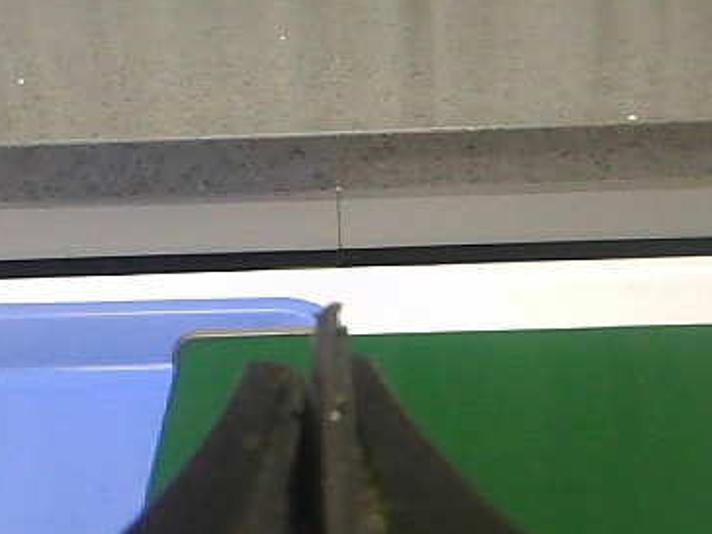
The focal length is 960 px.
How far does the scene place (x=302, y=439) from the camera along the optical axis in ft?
0.34

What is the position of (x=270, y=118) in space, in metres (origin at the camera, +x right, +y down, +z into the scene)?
(-0.054, -0.094, 0.599)

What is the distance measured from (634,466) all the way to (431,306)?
22.5 cm

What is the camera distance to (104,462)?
1.525 feet

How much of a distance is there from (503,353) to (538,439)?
0.06 m

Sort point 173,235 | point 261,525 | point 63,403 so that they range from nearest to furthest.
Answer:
point 261,525
point 63,403
point 173,235

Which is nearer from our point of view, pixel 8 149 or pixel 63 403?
pixel 63 403

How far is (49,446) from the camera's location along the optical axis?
475 mm

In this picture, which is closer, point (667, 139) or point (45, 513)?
point (45, 513)

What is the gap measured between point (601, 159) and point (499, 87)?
0.09m

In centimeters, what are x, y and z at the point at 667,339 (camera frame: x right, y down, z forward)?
(13.6, 3.1, 43.4)

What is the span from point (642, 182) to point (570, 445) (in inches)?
10.59

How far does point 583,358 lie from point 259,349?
141 mm

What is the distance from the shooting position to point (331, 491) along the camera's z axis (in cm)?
9.0

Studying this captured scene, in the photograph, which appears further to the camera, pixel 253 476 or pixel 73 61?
pixel 73 61

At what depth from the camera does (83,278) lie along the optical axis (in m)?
0.62

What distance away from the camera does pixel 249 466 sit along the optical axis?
9.1cm

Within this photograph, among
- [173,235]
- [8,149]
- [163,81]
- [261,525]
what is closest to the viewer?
[261,525]

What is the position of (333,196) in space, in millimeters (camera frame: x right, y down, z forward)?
(-14, -44, 601)

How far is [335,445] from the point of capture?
0.10 m

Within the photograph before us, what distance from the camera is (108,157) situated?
57.8cm

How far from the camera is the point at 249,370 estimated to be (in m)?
0.11

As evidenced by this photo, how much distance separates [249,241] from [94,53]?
22.3cm
